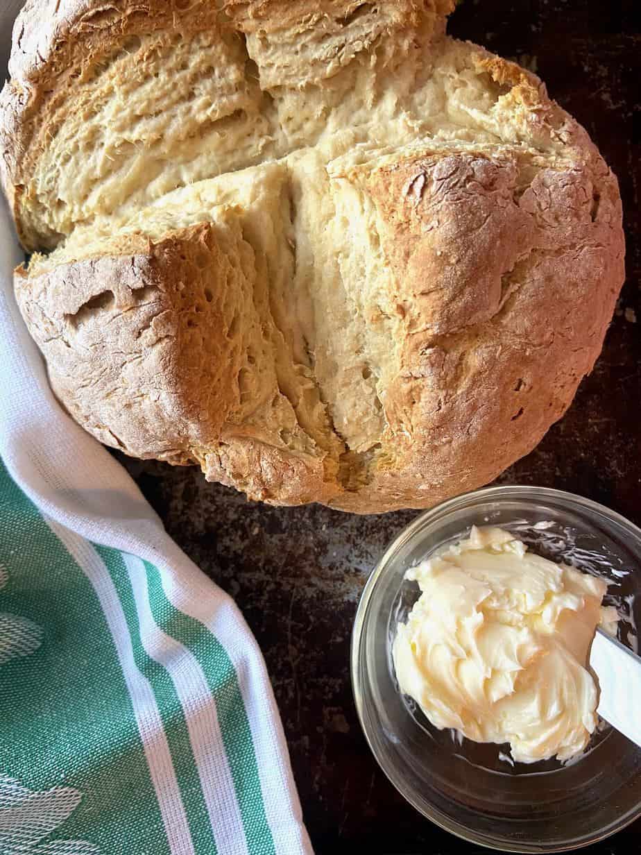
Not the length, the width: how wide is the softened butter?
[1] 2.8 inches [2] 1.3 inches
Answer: [1] 2.8 inches
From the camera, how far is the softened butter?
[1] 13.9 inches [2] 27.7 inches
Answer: [1] 13.9 inches
